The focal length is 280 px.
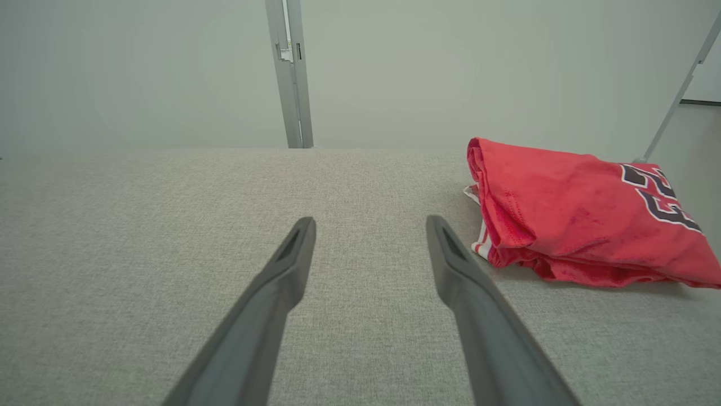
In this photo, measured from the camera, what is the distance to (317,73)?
2.292 feet

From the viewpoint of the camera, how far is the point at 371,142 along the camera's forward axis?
0.784 meters

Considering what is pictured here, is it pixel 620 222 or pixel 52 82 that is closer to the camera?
pixel 620 222

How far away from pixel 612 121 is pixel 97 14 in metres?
1.325

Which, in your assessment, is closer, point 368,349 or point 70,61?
point 368,349

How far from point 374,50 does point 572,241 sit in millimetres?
614

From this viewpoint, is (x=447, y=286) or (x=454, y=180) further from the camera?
(x=454, y=180)

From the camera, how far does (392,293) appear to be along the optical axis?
220 mm

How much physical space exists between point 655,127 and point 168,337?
1.121 m

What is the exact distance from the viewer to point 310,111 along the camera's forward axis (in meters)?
0.753

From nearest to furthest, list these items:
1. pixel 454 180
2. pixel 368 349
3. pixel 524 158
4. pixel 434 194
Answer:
pixel 368 349
pixel 524 158
pixel 434 194
pixel 454 180

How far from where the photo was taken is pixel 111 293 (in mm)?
217

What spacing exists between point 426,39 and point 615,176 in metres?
0.540

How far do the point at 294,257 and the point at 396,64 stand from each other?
698 mm

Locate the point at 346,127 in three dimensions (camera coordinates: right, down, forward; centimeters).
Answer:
(-3.7, -20.4, 77.1)

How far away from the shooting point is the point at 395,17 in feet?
2.046

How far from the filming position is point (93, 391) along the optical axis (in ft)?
0.540

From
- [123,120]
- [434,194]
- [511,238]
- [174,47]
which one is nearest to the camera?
[511,238]

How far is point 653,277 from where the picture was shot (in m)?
0.223

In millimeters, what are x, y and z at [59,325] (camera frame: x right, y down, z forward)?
(-226, 94, 196)

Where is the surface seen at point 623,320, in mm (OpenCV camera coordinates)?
(201, 92, 203)

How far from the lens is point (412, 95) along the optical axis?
0.716 meters

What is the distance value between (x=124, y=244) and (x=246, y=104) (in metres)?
0.559
